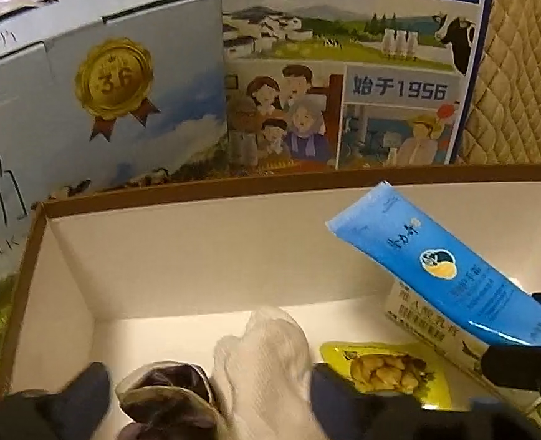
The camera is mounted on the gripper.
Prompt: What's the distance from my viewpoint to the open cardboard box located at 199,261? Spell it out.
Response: twenty-eight centimetres

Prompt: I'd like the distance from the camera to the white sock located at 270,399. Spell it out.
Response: twenty-three centimetres

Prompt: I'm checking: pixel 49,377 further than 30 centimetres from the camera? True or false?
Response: false

